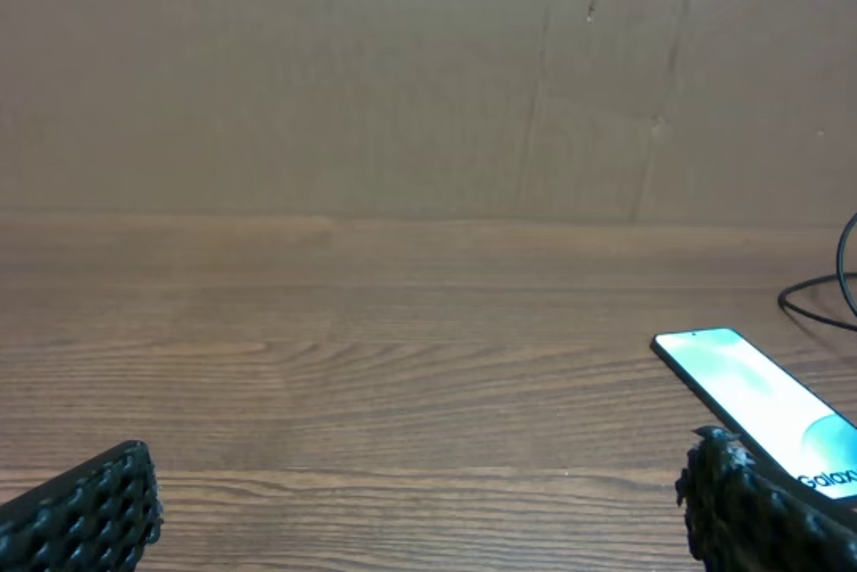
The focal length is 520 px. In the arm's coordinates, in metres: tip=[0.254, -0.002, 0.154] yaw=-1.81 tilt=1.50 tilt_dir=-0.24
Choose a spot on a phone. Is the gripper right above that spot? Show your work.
Phone: at (778, 405)
Spot straight below the gripper: below the image
Offset right in the image ≈ 0.259 m
Offset up in the image ≈ 0.192 m
Image right, in the arm's axes = (cos(yaw), sin(yaw)) = (cos(-1.81), sin(-1.81)) = (-0.237, -0.972)
Image up, in the arm's axes = (-sin(yaw), cos(yaw)) = (0.972, -0.237)
Move = offset right * image right + offset up * image up = 0.259 * (-0.237, -0.972) + 0.192 * (0.972, -0.237) = (0.125, -0.297) m
Target = tip + move = (0.254, -0.002) + (0.125, -0.297) = (0.379, -0.299) m
Length of the move = sqrt(0.125^2 + (-0.297)^2) = 0.322 m
Lined up (within 0.02 m)? 0.322 >= 0.02, so no
